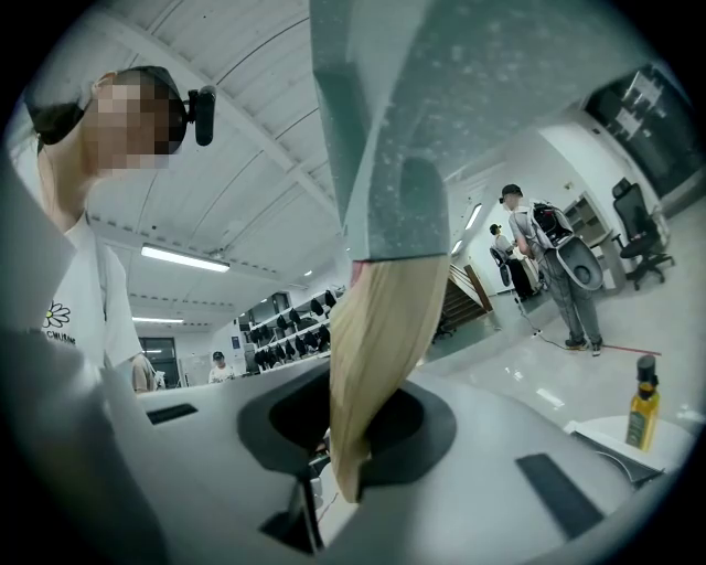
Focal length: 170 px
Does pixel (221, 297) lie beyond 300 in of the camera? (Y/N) N
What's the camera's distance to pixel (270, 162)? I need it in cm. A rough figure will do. 137 cm
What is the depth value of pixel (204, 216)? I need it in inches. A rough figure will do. 59 in
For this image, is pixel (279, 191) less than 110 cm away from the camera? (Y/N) N
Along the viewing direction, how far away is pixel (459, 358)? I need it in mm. 2009 mm
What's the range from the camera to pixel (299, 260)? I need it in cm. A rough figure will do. 321 cm
